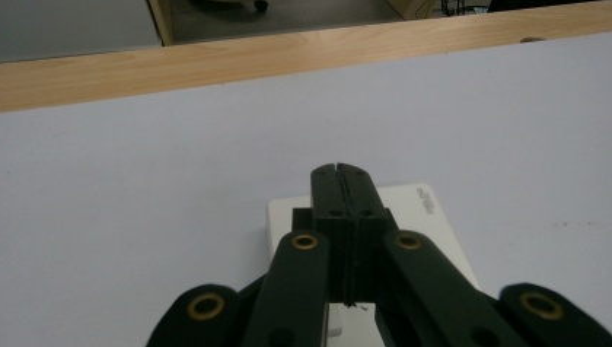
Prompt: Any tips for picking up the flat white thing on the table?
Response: Grip it gently by its edges

Prompt: Depth-wise, how much farther is pixel column 468, row 63 than pixel column 392, row 324?
Response: 0.21 metres more distance.

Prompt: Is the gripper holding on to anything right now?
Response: No, its fingers look closed together with nothing visible between them.

Prompt: What depth does the camera see the point at column 404, row 217 at?
Response: 0.15 metres from the camera.

Prompt: please estimate depth for pixel column 424, row 44
Response: Maybe 0.33 metres.

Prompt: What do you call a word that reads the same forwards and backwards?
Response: It is called a palindrome, such as "level".

Prompt: Is pixel column 287, row 270 more in the foreground than pixel column 378, row 89?
Response: yes

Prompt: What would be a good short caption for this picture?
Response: Robot gripper above a pale desk

